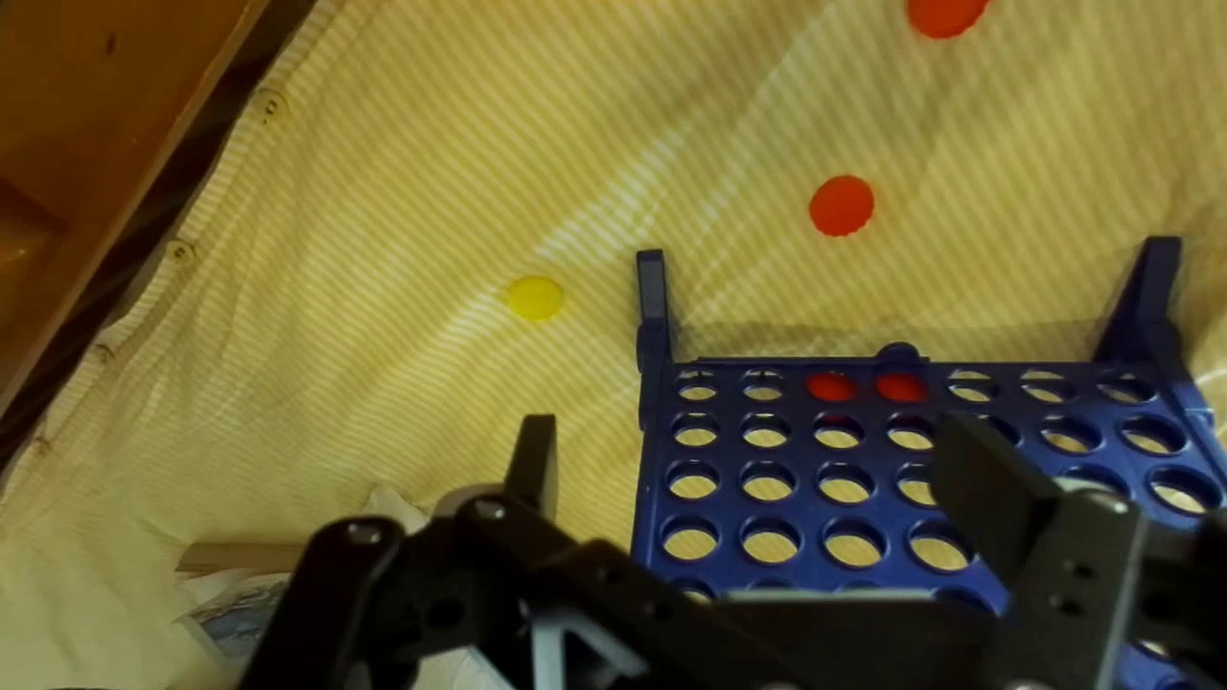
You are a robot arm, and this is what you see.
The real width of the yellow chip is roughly 1.3 inches.
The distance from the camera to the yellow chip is 16.1 inches.
